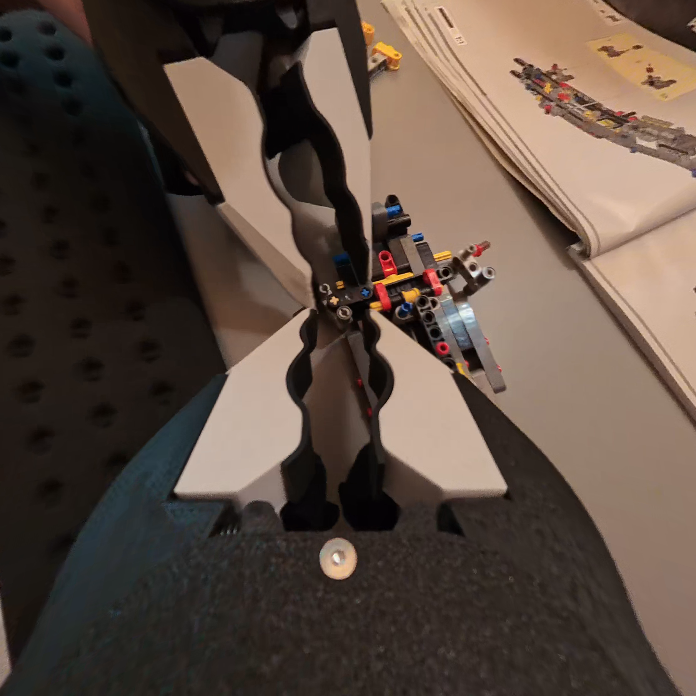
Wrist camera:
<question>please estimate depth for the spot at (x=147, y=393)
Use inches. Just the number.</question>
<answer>5.3</answer>
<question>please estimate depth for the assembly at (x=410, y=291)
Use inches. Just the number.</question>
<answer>6.2</answer>
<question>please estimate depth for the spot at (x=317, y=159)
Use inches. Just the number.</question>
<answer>5.8</answer>
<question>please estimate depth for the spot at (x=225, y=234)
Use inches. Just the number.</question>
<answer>7.2</answer>
